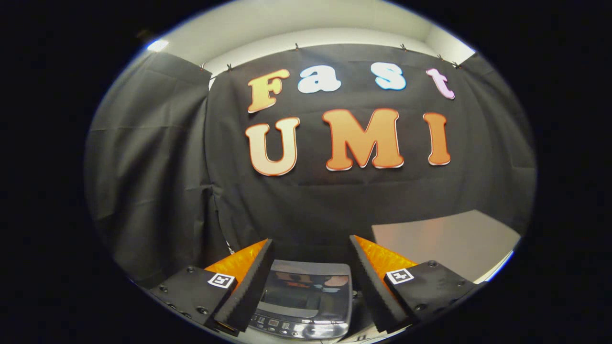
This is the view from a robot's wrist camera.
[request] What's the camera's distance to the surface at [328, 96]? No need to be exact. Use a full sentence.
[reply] Measured from the camera, the surface at [328, 96] is 725 millimetres away.
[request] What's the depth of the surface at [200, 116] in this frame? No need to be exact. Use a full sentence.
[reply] From where the picture was taken, the surface at [200, 116] is about 753 millimetres away.
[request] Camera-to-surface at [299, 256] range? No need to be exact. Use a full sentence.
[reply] From the viewpoint of this photo, the surface at [299, 256] is 828 millimetres away.
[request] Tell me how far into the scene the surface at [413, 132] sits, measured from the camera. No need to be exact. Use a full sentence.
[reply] Seen from the camera, the surface at [413, 132] lies at a depth of 614 millimetres.
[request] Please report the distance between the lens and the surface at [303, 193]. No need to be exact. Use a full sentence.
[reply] The estimated depth of the surface at [303, 193] from the camera is 766 millimetres.
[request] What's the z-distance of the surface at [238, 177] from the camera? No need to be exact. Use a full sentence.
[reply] Relative to the camera, the surface at [238, 177] sits at a depth of 875 millimetres.
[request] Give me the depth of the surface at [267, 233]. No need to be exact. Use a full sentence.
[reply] The distance from the camera to the surface at [267, 233] is 875 millimetres.
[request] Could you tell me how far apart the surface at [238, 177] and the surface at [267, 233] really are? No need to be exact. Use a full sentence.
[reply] The estimated distance from the surface at [267, 233] to the surface at [238, 177] is 429 millimetres.
